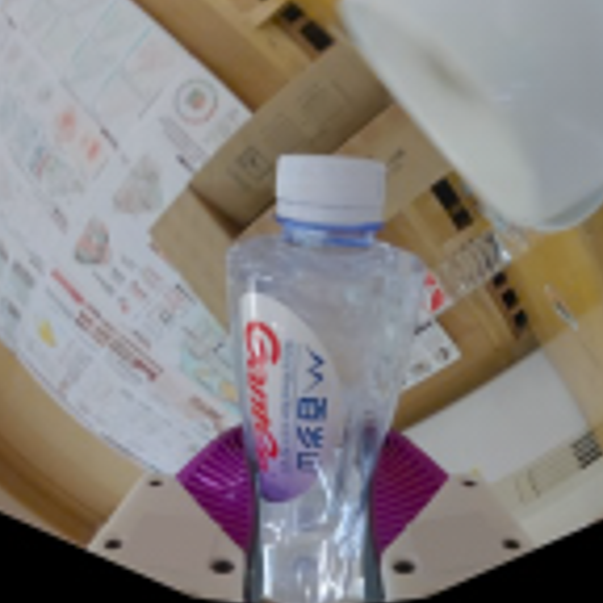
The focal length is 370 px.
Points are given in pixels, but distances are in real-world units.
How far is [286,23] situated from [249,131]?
258 mm

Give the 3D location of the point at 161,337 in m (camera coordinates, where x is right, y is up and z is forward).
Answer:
(-0.350, -0.092, 0.867)

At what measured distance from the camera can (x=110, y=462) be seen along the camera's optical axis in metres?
1.202

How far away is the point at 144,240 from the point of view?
72.8cm

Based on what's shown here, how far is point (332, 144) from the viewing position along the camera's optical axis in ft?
1.491

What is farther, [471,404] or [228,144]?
[471,404]

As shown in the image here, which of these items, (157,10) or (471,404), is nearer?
(157,10)

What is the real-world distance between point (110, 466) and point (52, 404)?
0.350m

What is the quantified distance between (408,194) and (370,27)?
0.363 metres

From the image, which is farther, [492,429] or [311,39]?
[492,429]

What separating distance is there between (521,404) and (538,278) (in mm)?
466

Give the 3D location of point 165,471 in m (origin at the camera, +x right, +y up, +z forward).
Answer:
(-0.511, -0.643, 1.203)

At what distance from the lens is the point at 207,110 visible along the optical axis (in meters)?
0.571

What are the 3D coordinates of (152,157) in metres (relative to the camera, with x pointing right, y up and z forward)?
(-0.289, 0.274, 0.626)

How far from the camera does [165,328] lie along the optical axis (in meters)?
0.850

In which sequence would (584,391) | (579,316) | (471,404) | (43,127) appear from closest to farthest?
(579,316) < (584,391) < (43,127) < (471,404)

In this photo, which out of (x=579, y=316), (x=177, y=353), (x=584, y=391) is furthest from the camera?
(x=177, y=353)

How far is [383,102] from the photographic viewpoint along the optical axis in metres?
0.417

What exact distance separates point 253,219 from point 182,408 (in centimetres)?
70.4

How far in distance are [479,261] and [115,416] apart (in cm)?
115.4

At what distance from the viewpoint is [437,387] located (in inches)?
34.23

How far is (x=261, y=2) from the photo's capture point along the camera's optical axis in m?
0.454

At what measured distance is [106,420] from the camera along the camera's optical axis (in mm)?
1091
